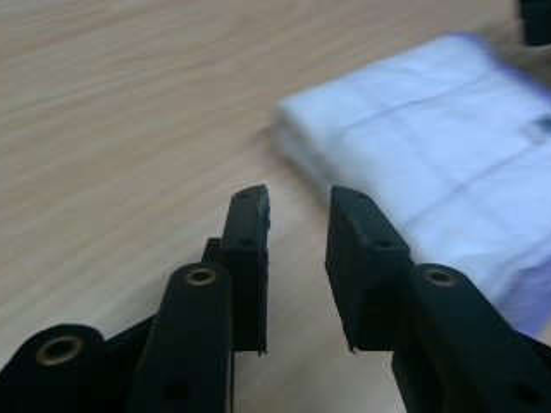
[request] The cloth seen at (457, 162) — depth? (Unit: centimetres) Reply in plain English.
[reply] The cloth seen at (457, 162) lies at roughly 16.1 centimeters from the camera.
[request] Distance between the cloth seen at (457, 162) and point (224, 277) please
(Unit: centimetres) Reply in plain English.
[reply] The distance separating the cloth seen at (457, 162) and point (224, 277) is roughly 13.1 centimeters.
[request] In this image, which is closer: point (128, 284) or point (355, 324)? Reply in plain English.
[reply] Comparing point (128, 284) with point (355, 324), the nearer to the camera is point (355, 324).
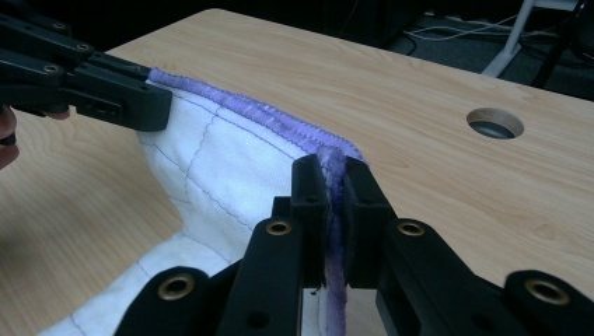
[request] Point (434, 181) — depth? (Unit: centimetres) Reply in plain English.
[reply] Point (434, 181) lies at roughly 25.2 centimeters from the camera.
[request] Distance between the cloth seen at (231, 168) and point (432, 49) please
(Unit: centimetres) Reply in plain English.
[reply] The distance separating the cloth seen at (231, 168) and point (432, 49) is roughly 186.0 centimeters.
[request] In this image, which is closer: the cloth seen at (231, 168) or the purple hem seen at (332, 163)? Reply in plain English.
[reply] Comparing the cloth seen at (231, 168) with the purple hem seen at (332, 163), the nearer to the camera is the purple hem.
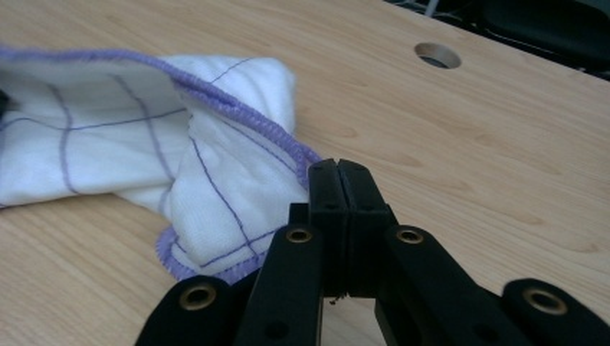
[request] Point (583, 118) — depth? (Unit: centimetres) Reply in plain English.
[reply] Point (583, 118) lies at roughly 28.5 centimeters from the camera.
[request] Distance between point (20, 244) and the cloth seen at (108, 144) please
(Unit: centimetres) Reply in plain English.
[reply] The distance separating point (20, 244) and the cloth seen at (108, 144) is roughly 6.2 centimeters.
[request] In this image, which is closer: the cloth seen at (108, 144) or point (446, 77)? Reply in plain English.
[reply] Comparing the cloth seen at (108, 144) with point (446, 77), the nearer to the camera is the cloth seen at (108, 144).
